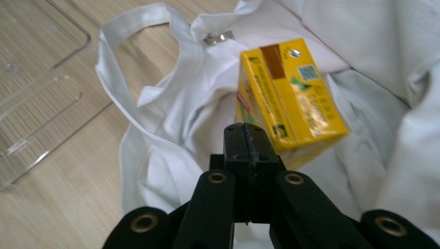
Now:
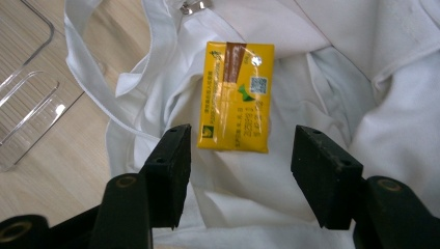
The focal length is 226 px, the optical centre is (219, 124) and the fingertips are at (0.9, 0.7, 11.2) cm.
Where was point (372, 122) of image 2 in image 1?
[414, 123]
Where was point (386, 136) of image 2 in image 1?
[436, 136]
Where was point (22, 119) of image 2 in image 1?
[30, 132]
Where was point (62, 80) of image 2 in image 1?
[86, 91]
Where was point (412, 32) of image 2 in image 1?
out of view
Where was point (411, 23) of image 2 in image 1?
[438, 23]
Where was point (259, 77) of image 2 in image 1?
[305, 65]
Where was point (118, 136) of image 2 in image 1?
[133, 151]
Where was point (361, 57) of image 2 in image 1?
[384, 72]
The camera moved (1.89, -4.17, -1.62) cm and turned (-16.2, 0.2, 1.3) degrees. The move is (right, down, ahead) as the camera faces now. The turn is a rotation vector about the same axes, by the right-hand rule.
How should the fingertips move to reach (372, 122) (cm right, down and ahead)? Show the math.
In image 1: (414, 123)
Lens distortion: small
With the camera's turn undone = (414, 123) rotated by (16.2, -0.2, -1.3) degrees = (421, 53)
Disparity in y = 53 - 122 = -69 px
Pixels from centre = 53 - 124 = -71 px
Depth = (focal length * move down - pixels from centre * move ahead) / disparity = (226 * (-4.17) - (-71) * (-1.62)) / (-69) = (-942.42 - 115.02) / (-69) = -1057.44 / (-69) = 15.3 cm
Right of the camera = (x - centre x) * depth / focal length = (372 - 219) * 15.3 / 226 = 10.4 cm
Down from the camera = (y - centre y) * depth / focal length = (122 - 124) * 15.3 / 226 = -0.1 cm
Offset = (right, down, depth) - fingertips = (10.4, -0.1, 15.3) - (0.9, 0.7, 11.2) = (9.5, -0.8, 4.1) cm
Between the fingers? no
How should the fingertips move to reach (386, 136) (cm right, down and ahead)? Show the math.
In image 1: (436, 136)
Lens distortion: small
With the camera's turn undone = (436, 136) rotated by (16.2, -0.2, -1.3) degrees = (440, 66)
Disparity in y = 66 - 136 = -70 px
Pixels from centre = 66 - 124 = -58 px
Depth = (focal length * move down - pixels from centre * move ahead) / disparity = (226 * (-4.17) - (-58) * (-1.62)) / (-70) = (-942.42 - 93.96) / (-70) = -1036.38 / (-70) = 14.8 cm
Right of the camera = (x - centre x) * depth / focal length = (386 - 219) * 14.8 / 226 = 10.9 cm
Down from the camera = (y - centre y) * depth / focal length = (136 - 124) * 14.8 / 226 = 0.8 cm
Offset = (right, down, depth) - fingertips = (10.9, 0.8, 14.8) - (0.9, 0.7, 11.2) = (10.0, 0.1, 3.6) cm
Between the fingers? no
